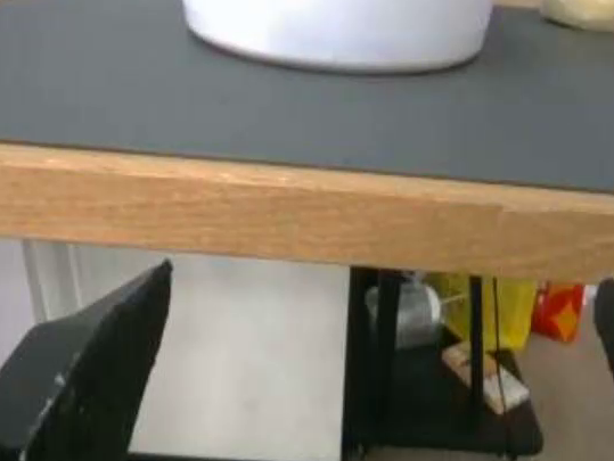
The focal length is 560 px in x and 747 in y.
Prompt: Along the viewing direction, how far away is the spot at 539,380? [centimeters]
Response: It's about 137.7 cm away.

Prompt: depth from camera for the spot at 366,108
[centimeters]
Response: The spot at 366,108 sits about 26.3 cm away.

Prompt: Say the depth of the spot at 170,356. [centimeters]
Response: Around 106.7 cm.

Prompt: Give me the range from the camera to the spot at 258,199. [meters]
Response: About 0.203 m from the camera.

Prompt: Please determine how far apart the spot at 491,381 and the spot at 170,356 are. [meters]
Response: About 0.723 m apart.

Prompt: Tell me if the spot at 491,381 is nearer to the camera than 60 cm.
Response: No.

